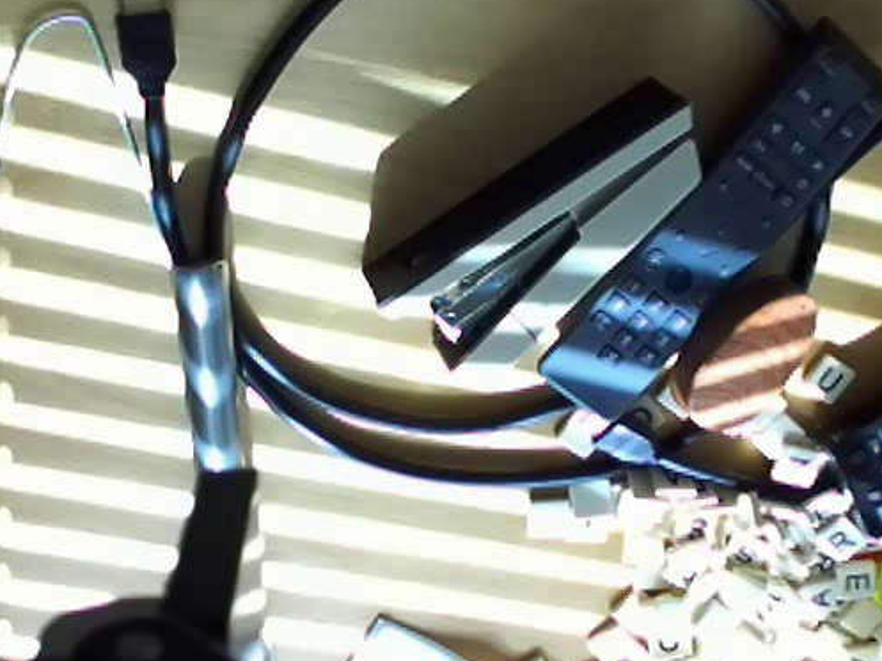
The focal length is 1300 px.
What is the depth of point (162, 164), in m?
0.50
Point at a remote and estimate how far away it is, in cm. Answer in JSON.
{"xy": [627, 327], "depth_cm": 53.5}
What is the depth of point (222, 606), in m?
0.12
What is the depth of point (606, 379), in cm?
54.3
